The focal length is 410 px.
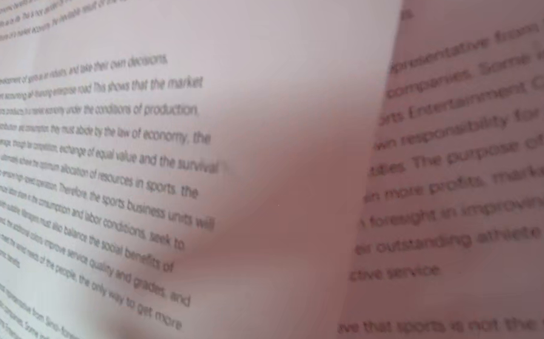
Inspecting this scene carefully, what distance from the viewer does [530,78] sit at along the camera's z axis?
12.2 cm

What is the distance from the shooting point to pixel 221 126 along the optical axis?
122 millimetres

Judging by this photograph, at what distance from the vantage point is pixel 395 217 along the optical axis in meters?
0.122

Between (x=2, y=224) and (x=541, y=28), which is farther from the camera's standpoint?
(x=2, y=224)

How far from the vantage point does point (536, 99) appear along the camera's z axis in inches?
4.76

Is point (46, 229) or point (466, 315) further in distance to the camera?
point (46, 229)

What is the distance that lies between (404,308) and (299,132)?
0.167 feet

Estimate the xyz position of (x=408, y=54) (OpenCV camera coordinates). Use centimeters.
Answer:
(3.3, -2.8, 12.9)

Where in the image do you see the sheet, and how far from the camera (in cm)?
(75, 181), 13.5 cm

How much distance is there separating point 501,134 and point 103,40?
0.394 feet

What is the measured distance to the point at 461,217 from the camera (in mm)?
119

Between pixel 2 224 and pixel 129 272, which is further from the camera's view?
pixel 2 224

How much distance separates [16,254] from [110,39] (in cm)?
8.7

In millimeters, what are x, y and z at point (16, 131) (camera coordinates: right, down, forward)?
(-106, -17, 153)

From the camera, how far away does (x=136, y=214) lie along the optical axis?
0.407ft

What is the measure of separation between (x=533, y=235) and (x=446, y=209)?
1.7 cm

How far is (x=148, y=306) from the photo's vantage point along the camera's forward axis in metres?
0.121

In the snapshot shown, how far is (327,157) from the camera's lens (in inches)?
4.87
